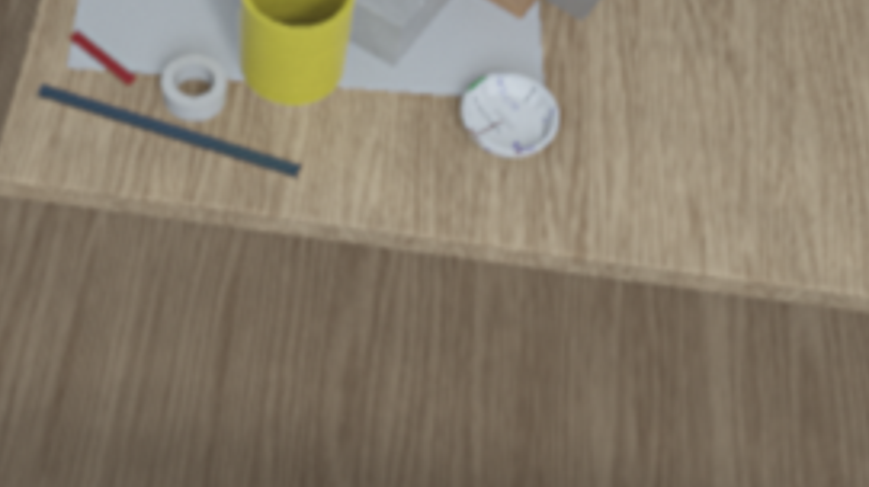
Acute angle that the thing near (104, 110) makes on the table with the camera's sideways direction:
16°
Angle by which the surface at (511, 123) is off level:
0°
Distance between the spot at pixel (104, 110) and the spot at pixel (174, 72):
61 millimeters
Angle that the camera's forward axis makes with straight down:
30°
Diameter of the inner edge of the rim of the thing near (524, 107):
68 millimeters
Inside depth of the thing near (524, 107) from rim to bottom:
15 millimeters
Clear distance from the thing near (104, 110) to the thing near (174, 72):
9 millimeters
